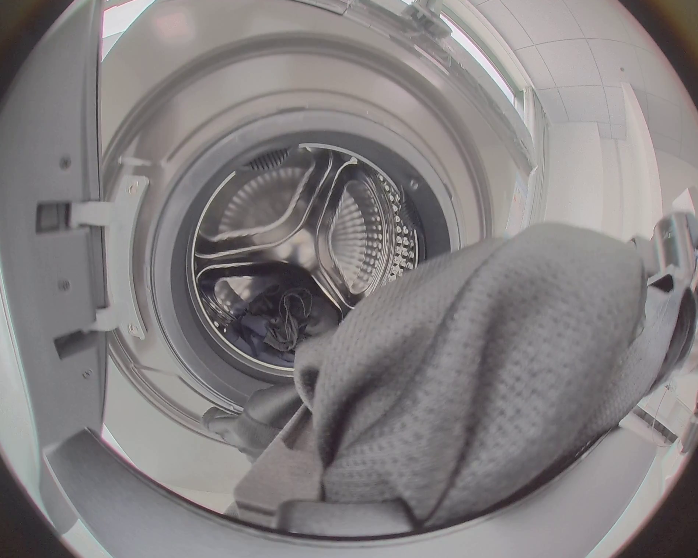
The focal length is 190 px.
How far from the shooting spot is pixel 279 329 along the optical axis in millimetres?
302

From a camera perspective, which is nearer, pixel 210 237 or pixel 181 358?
pixel 181 358

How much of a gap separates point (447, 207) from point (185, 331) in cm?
28.5

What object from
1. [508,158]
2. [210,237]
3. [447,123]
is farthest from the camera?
[210,237]

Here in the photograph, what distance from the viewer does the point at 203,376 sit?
14.4 centimetres

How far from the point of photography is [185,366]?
13.4 cm

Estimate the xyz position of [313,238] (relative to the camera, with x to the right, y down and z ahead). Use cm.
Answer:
(-7.9, -9.2, 41.9)

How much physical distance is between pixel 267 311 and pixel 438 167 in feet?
1.105

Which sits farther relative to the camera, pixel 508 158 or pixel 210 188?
pixel 508 158

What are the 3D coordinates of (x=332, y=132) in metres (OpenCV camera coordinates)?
(-0.013, -0.116, 0.129)

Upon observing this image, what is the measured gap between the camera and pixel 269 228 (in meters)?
0.382

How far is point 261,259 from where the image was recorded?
0.400 metres

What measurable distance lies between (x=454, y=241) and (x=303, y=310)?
0.812 ft

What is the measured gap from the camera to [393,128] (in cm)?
14.0

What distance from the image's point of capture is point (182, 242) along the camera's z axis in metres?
0.117

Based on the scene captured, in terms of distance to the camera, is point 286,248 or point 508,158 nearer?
point 508,158

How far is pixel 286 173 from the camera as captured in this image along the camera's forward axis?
1.197ft

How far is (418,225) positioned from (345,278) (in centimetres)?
28.9

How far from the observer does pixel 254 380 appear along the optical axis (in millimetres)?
203

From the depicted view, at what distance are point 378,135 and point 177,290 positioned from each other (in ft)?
0.697

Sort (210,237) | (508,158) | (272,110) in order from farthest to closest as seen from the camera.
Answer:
(210,237) > (508,158) > (272,110)

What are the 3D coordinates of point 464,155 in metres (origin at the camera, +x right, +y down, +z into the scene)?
(0.132, -0.141, 0.175)

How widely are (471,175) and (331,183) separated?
0.297 meters
